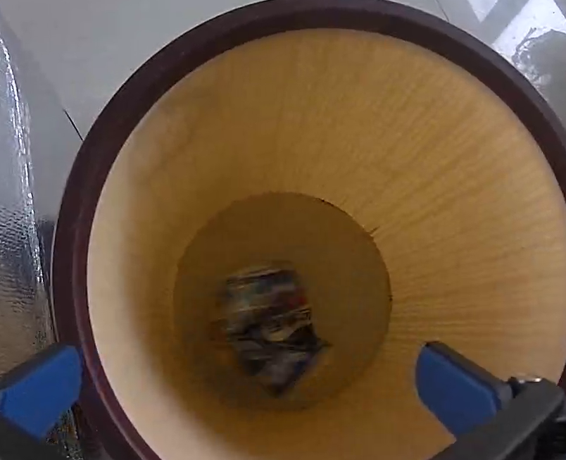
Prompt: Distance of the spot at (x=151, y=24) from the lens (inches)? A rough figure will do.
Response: ~30 in

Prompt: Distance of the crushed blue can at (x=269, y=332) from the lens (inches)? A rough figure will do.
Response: ~17 in

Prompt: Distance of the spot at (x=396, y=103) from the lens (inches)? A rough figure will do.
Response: ~11 in

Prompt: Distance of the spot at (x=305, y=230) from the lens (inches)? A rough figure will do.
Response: ~18 in

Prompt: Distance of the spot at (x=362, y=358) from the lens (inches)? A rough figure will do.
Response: ~17 in

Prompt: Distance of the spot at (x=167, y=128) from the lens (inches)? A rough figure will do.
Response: ~9 in

